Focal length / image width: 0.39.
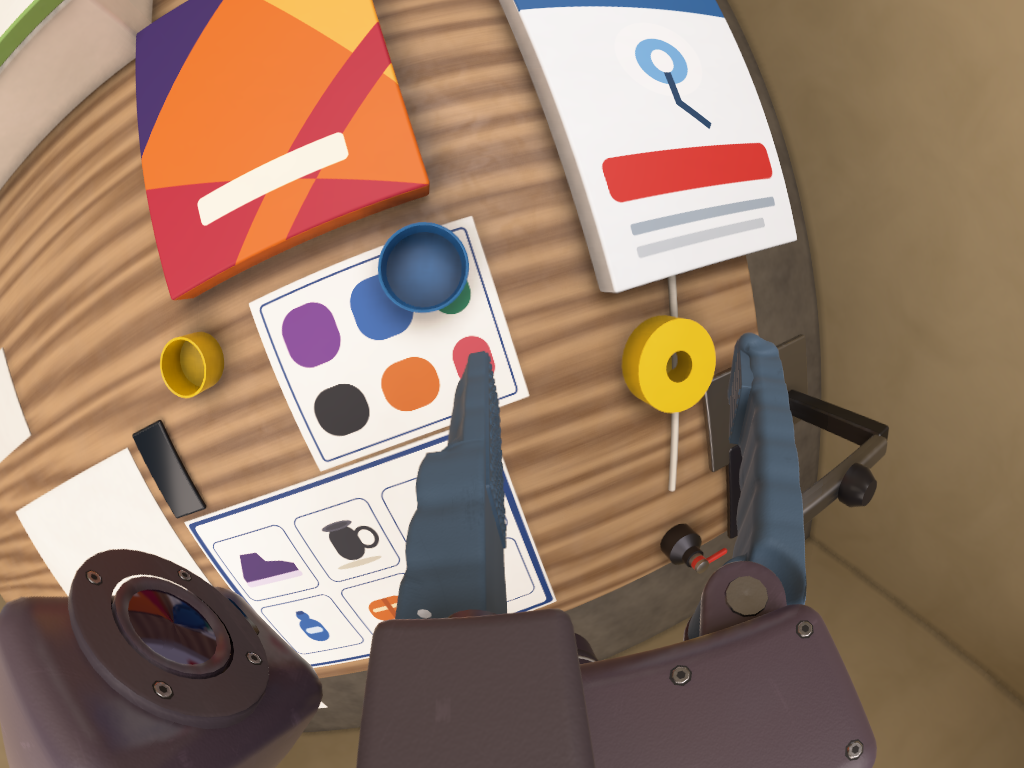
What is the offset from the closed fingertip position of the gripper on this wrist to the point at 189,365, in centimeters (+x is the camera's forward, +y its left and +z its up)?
(21.2, 42.0, 2.3)

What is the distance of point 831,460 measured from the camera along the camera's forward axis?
1.668 meters

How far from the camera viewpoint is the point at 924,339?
96.4 centimetres

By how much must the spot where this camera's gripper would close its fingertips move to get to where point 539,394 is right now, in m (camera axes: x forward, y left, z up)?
(0.325, -0.045, -0.015)

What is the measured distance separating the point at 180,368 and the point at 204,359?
0.277 ft

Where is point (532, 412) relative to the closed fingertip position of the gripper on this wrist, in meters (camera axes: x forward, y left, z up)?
(0.330, -0.036, -0.039)

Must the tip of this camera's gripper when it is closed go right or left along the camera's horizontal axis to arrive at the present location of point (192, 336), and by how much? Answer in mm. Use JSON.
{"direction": "left", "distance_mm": 382}

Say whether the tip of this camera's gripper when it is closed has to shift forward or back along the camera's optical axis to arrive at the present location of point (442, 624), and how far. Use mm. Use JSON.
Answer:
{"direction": "back", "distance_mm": 151}

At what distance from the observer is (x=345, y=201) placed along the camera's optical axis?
0.373m

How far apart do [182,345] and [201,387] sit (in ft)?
0.279

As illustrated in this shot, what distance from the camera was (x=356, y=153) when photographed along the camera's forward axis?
1.187 ft

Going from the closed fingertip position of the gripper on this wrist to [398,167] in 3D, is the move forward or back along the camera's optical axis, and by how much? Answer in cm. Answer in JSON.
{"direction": "forward", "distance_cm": 17.2}

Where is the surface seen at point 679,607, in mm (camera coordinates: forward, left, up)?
(1788, -890, -1188)

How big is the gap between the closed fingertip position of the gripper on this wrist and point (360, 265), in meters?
0.324

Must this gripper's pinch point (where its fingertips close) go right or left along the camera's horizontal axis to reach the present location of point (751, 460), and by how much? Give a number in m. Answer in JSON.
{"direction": "right", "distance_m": 0.092}

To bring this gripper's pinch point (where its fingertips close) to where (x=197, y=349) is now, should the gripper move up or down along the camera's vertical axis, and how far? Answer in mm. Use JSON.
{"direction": "up", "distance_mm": 39}

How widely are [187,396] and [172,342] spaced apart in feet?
0.229

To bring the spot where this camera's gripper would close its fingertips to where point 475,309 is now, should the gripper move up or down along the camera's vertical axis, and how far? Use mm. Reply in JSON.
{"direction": "up", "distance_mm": 89}

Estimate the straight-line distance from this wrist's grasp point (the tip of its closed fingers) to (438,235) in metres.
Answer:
0.309

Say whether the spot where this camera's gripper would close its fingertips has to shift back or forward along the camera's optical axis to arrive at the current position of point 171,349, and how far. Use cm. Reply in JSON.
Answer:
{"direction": "forward", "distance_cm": 17.7}
